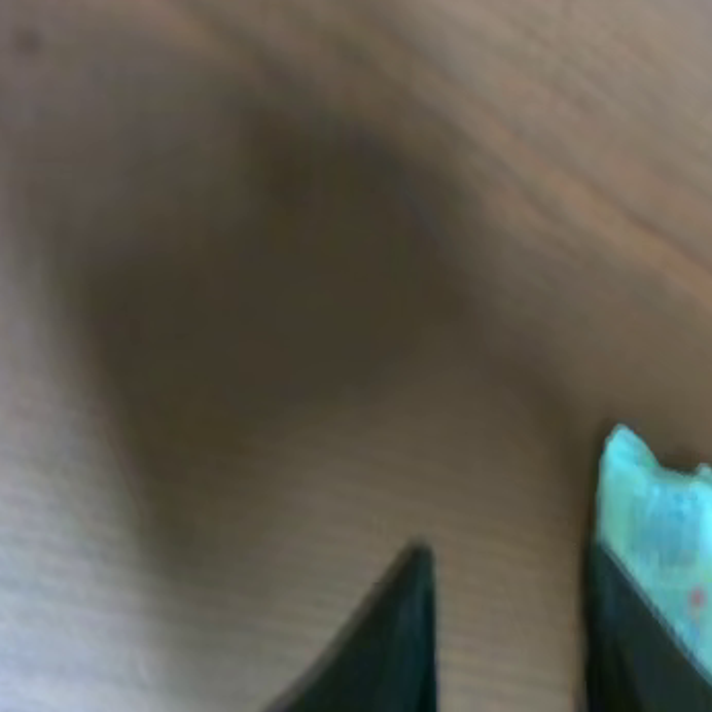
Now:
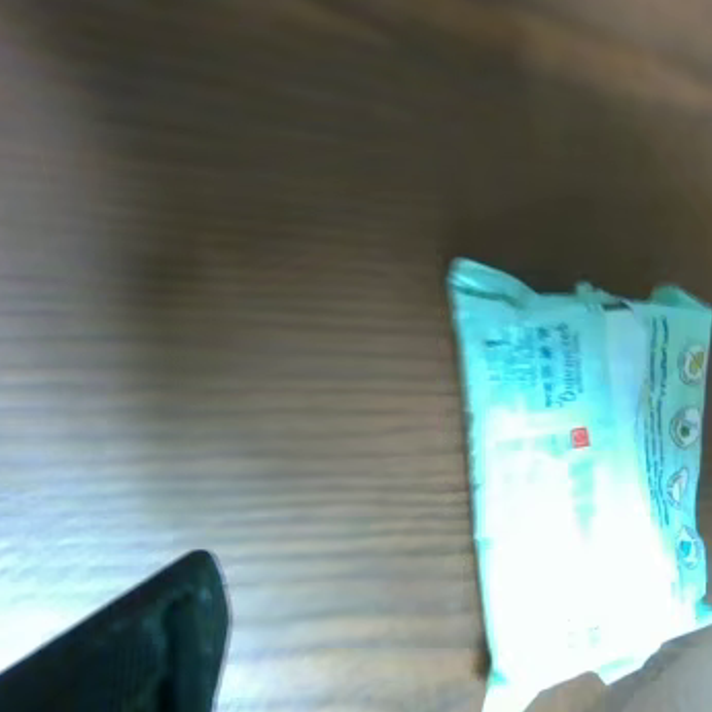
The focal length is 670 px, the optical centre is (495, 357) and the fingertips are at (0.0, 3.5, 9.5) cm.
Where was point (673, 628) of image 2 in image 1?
out of view
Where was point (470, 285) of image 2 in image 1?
[624, 449]
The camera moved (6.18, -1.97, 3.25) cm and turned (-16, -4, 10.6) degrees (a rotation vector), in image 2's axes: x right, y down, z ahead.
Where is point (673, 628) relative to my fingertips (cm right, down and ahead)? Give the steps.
In image 1: out of view, so can't triangulate
Depth by eye ≈ 19.7 cm
Right of the camera = (x − centre x) × depth / focal length = (673 − 495) × 19.7 / 670 = 5.2 cm
Down from the camera = (y − centre y) × depth / focal length = (628 − 357) × 19.7 / 670 = 8.0 cm
Offset = (right, down, depth) − fingertips = (5.2, 8.0, 19.7) − (0.0, 3.5, 9.5) = (5.2, 4.5, 10.2) cm
Between the fingers? no
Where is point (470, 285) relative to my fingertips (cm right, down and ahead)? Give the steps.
In image 1: (624, 449)
Lens distortion: small
Corrected for the turn = (624, 449) rotated by (16, 4, -10.6) degrees = (672, 231)
Parallax in x = 672 − 470 = 202 px
Pixels from centre = 672 − 495 = 177 px
Depth = (focal length × move right − pixels from centre × move ahead) / parallax = (670 × 6.18 − 177 × 3.25) / 202 = (4140.6 − 575.25) / 202 = 3565.35 / 202 = 17.7 cm
Right of the camera = (x − centre x) × depth / focal length = (470 − 495) × 17.7 / 670 = -0.7 cm
Down from the camera = (y − centre y) × depth / focal length = (285 − 357) × 17.7 / 670 = -1.9 cm
Offset = (right, down, depth) − fingertips = (-0.7, -1.9, 17.7) − (0.0, 3.5, 9.5) = (-0.7, -5.4, 8.2) cm
Between the fingers? no
